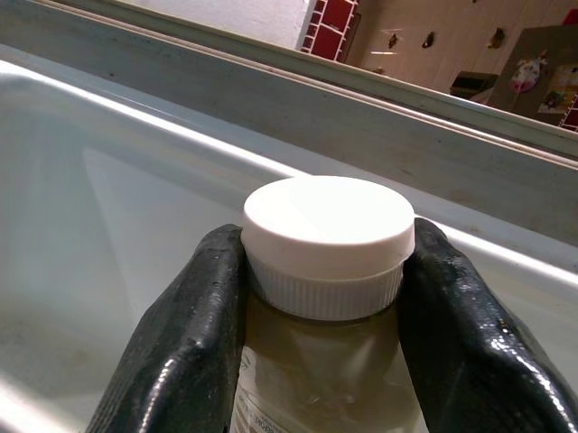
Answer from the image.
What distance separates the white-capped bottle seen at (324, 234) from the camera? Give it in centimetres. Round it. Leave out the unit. 7
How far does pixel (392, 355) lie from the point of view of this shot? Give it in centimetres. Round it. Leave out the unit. 8
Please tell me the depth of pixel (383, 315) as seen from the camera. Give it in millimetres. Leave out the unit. 76
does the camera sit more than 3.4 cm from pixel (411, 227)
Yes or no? Yes
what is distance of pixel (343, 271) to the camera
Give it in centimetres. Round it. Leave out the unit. 7
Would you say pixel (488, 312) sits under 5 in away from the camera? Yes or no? Yes
